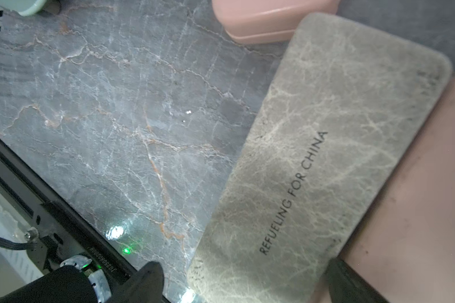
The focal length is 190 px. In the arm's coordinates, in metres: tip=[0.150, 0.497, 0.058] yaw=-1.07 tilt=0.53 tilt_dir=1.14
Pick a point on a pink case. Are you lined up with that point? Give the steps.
Pink case: pixel (261, 16)
Spot straight below the gripper: (252, 259)
Error right in the picture ≈ 0.004 m
Error up in the picture ≈ 0.119 m
Picture right, in the arm's axes = (cos(yaw), sin(yaw)) = (cos(-1.07), sin(-1.07)) = (0.480, -0.877)
Picture up, in the arm's axes = (-sin(yaw), cos(yaw)) = (0.877, 0.480)
Move = error right · picture right + error up · picture up = 0.004 · (0.480, -0.877) + 0.119 · (0.877, 0.480) = (0.106, 0.054) m
Target = tip + move = (0.150, 0.497) + (0.106, 0.054) = (0.256, 0.551) m
Length of the move = √(0.106² + 0.054²) = 0.119 m
Lined up (within 0.02 m)? 0.119 ≥ 0.02, so no
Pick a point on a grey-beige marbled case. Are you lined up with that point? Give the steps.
Grey-beige marbled case: pixel (358, 85)
Spot straight below the gripper: (252, 259)
Error right in the picture ≈ 0.048 m
Error up in the picture ≈ 0.081 m
Picture right, in the arm's axes = (cos(yaw), sin(yaw)) = (cos(-1.07), sin(-1.07)) = (0.480, -0.877)
Picture up, in the arm's axes = (-sin(yaw), cos(yaw)) = (0.877, 0.480)
Move = error right · picture right + error up · picture up = 0.048 · (0.480, -0.877) + 0.081 · (0.877, 0.480) = (0.094, -0.003) m
Target = tip + move = (0.150, 0.497) + (0.094, -0.003) = (0.244, 0.494) m
Length of the move = √(0.094² + (-0.003)²) = 0.094 m
Lined up (within 0.02 m)? 0.094 ≥ 0.02, so no
